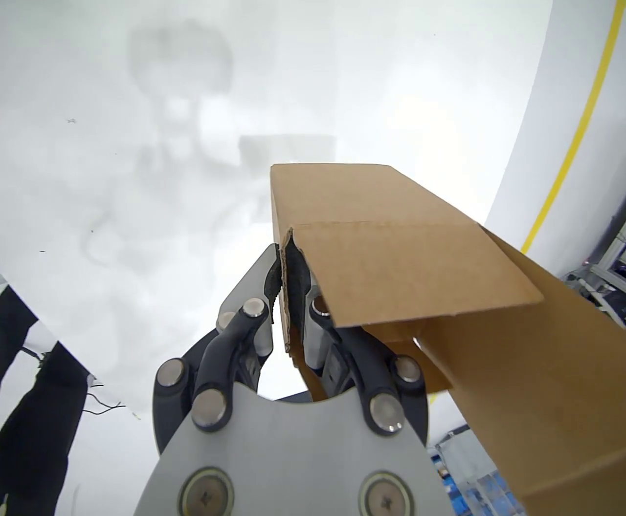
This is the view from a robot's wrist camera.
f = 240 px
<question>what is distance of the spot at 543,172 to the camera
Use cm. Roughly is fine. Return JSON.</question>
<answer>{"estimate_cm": 121}</answer>
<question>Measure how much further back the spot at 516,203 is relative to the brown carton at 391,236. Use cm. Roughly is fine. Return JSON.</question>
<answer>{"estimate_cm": 119}</answer>
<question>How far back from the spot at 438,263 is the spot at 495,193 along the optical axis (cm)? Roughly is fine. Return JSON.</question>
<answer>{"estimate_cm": 24}</answer>
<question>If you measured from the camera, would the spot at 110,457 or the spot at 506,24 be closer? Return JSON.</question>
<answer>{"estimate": "spot at 506,24"}</answer>
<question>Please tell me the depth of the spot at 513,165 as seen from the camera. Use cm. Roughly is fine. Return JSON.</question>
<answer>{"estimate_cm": 113}</answer>
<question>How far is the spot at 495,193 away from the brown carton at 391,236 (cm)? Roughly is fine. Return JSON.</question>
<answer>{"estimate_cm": 35}</answer>
